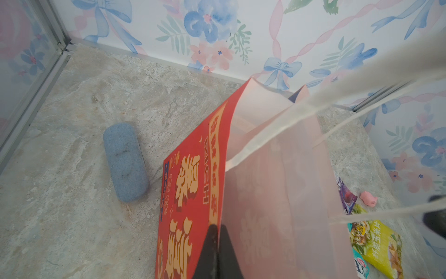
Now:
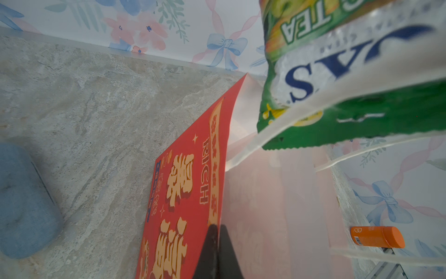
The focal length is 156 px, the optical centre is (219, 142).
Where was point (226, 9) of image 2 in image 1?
[286, 38]
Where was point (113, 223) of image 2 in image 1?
hidden
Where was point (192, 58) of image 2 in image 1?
[249, 77]
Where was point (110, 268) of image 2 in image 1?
hidden
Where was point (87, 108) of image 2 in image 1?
[170, 108]
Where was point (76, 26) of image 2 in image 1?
[171, 50]
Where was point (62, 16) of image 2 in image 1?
[164, 44]
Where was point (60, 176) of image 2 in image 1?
[149, 152]
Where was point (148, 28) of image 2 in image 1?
[219, 52]
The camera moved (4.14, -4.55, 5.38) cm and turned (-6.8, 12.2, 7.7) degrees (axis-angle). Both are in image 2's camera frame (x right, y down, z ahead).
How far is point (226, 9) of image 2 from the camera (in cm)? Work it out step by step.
Match in image 1: (286, 38)
Lens distortion: small, but non-square pixels can throw off triangulation
Estimated depth ≈ 43.0 cm
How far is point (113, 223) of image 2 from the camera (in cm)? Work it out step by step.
Match in image 1: hidden, so can't triangulate
Estimated depth ≈ 27.3 cm
